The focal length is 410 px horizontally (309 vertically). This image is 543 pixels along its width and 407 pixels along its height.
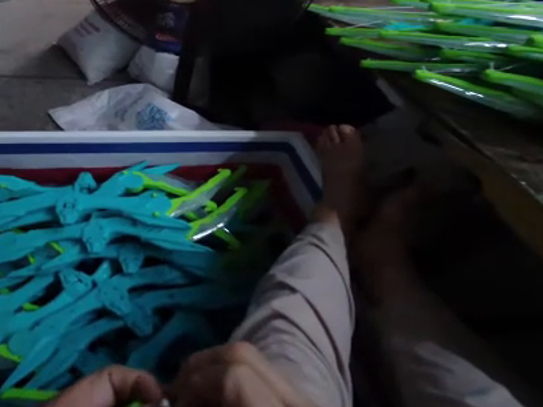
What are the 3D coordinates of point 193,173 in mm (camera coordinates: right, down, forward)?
(-176, -84, 976)

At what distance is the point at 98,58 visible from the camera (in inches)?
57.28

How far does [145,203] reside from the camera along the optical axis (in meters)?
0.826

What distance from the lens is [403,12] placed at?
68.8 centimetres

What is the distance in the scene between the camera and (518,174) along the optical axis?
56.5cm

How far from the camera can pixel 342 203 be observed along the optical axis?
0.741m

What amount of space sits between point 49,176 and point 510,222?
2.567 ft

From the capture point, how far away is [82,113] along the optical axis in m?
1.317

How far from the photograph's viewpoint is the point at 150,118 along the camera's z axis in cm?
114.6

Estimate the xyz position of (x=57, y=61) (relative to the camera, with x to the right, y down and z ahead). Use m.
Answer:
(-0.956, -0.832, 1.613)

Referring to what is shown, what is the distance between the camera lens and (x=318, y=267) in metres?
0.642

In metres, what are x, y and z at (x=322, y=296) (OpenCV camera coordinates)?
(0.049, 0.139, 0.612)

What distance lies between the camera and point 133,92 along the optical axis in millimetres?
1291
